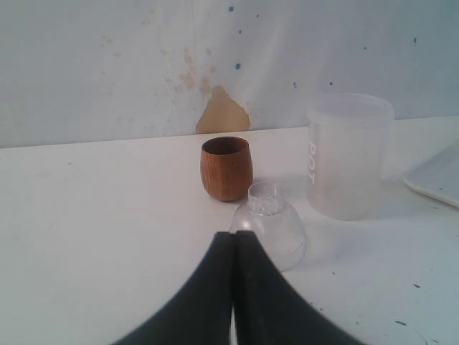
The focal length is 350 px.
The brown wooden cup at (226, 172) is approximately 2.9 inches in width.
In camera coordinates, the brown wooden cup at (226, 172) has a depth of 18.7 inches.
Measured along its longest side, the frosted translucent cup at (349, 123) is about 6.4 inches.
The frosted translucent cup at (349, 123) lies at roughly 15.5 inches from the camera.
